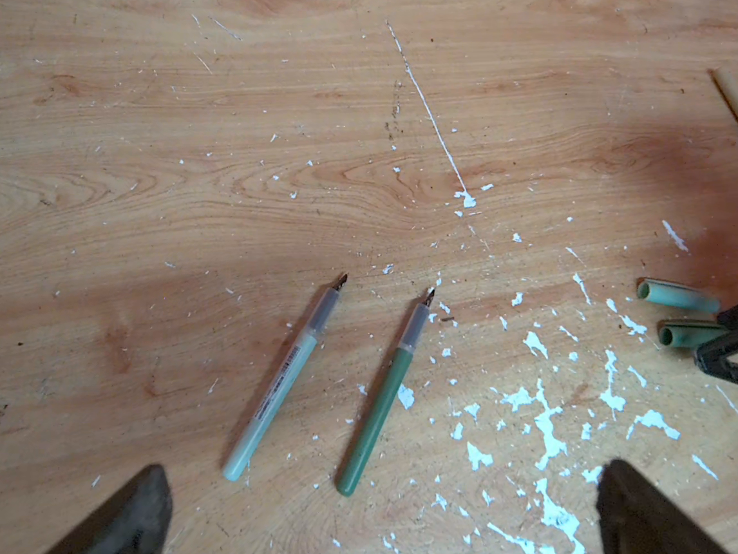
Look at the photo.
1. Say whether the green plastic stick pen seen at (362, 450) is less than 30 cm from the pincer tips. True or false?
True
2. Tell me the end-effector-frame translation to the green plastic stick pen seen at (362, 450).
Left by 0.7 cm, down by 11.8 cm, forward by 10.4 cm
